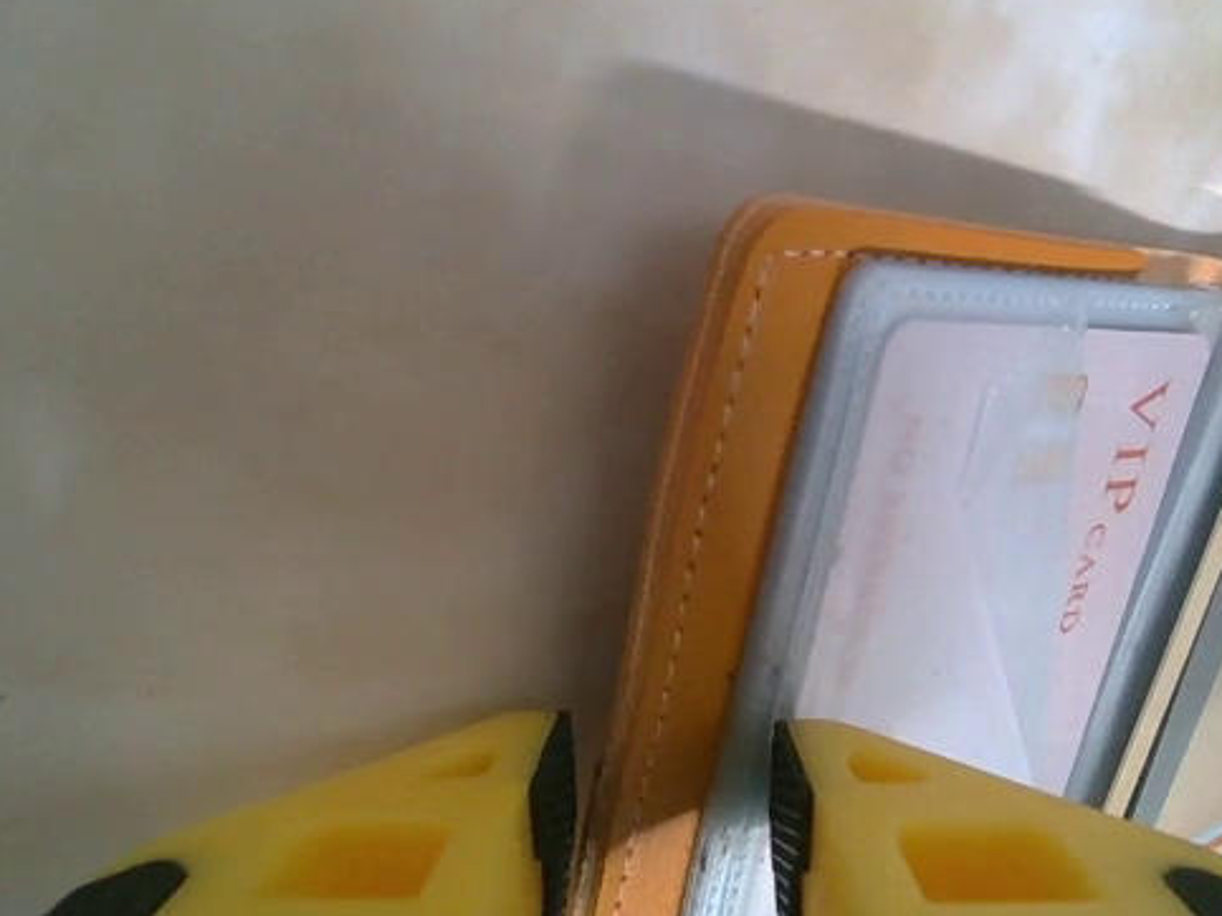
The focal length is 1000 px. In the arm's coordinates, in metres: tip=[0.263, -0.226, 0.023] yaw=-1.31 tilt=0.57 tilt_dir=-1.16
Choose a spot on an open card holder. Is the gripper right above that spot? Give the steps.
Open card holder: pixel (684, 545)
Spot straight below the gripper: (675, 764)
Offset right in the image: about -0.001 m
Offset up in the image: about 0.025 m
Image right, in the arm's axes = (cos(yaw), sin(yaw)) = (cos(-1.31), sin(-1.31)) = (0.258, -0.966)
Image up, in the arm's axes = (-sin(yaw), cos(yaw)) = (0.966, 0.258)
Move = offset right * image right + offset up * image up = -0.001 * (0.258, -0.966) + 0.025 * (0.966, 0.258) = (0.024, 0.007) m
New position = tip + move = (0.263, -0.226) + (0.024, 0.007) = (0.287, -0.219) m
Distance to move = sqrt(0.024^2 + 0.007^2) = 0.025 m
Lined up (within 0.02 m)? 0.025 >= 0.02, so no
